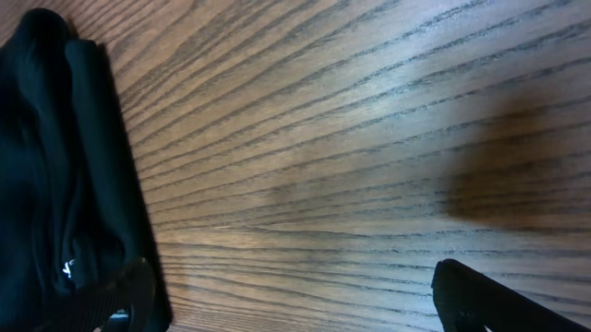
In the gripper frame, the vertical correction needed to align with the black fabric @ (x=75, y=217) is 1.8 inches down.
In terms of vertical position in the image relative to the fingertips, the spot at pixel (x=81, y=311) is further down.
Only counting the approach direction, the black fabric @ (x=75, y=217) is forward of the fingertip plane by 3.8 inches.
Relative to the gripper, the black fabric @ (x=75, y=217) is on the left.
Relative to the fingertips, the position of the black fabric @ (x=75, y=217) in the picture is higher.
